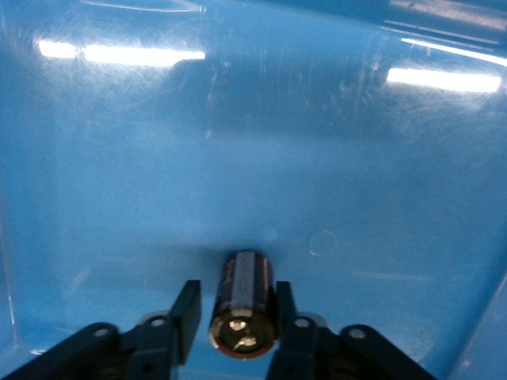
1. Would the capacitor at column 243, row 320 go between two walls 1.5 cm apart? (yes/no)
No.
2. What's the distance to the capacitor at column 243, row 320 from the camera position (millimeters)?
127 mm.
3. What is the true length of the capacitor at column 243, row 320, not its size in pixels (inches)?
2.1 in.
